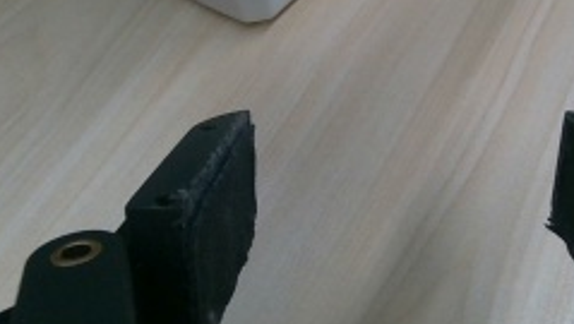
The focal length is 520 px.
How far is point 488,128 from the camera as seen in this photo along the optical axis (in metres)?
0.176

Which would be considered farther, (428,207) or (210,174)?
(428,207)

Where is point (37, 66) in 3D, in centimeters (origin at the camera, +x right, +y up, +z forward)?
(-9.4, 3.7, 20.9)

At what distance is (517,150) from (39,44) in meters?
0.184

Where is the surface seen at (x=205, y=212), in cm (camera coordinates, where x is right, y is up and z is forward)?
(-1.1, -0.7, 7.6)

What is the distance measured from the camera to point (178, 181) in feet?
0.252

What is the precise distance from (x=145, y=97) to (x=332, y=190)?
0.078m

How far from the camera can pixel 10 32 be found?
0.217 metres

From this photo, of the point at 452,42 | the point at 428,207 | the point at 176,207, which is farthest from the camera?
the point at 452,42

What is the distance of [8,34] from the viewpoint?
21.6 cm

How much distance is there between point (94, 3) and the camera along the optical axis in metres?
0.217

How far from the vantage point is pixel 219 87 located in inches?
7.70

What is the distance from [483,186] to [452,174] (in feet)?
0.036

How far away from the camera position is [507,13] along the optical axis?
192 millimetres

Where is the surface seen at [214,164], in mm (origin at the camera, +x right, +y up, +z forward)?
(-11, 0, 83)

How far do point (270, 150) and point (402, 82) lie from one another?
0.176 ft

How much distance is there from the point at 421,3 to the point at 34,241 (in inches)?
6.33

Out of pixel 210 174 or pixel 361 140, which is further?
pixel 361 140

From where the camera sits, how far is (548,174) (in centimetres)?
16.8

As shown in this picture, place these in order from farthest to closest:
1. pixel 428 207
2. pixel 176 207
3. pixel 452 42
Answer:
pixel 452 42
pixel 428 207
pixel 176 207

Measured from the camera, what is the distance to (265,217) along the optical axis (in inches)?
6.95

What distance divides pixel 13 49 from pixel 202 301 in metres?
0.178
